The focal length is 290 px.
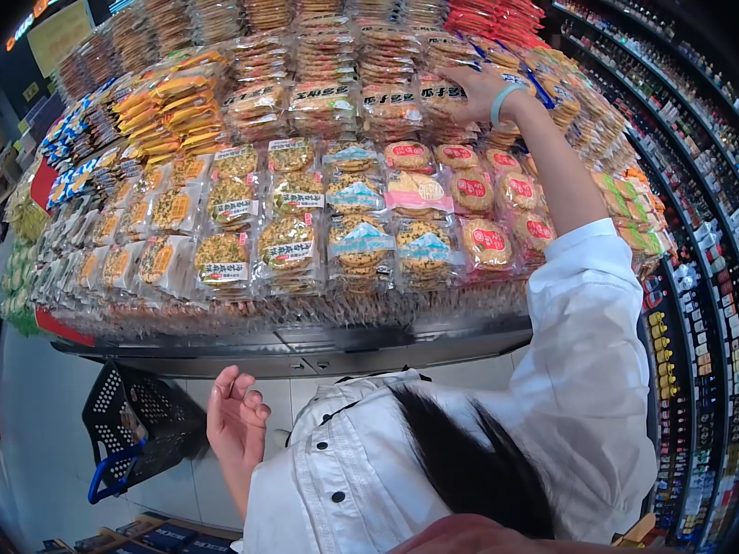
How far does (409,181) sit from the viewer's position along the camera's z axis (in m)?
0.392

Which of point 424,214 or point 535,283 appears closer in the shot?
point 535,283

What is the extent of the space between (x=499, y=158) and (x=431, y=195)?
0.610 ft

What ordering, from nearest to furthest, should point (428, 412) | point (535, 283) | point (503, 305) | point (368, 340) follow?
point (428, 412), point (535, 283), point (503, 305), point (368, 340)

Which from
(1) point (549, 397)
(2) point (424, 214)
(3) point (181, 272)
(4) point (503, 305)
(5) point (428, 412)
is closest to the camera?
(1) point (549, 397)

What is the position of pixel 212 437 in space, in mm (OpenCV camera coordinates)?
(-184, 185, 257)

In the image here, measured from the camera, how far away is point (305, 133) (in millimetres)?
407

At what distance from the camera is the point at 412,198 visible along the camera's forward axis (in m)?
0.382

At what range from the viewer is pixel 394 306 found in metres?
0.500

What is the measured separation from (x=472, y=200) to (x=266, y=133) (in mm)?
336

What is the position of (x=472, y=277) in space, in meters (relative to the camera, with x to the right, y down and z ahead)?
(0.145, -0.001, 0.385)

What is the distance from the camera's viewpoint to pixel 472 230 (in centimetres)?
35.5

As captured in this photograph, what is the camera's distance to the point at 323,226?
0.366 metres

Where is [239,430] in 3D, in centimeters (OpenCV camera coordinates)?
(-16.5, 19.3, 29.7)

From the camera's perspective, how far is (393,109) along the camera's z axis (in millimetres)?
375

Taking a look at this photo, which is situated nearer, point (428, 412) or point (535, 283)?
point (428, 412)

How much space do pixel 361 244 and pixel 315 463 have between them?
249 mm

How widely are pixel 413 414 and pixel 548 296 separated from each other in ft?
0.620

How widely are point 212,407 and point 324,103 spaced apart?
0.428 meters

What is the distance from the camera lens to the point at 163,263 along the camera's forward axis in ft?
0.989

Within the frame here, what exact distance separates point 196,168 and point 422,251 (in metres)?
0.378

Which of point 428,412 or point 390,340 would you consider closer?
point 428,412

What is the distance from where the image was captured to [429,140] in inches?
17.21
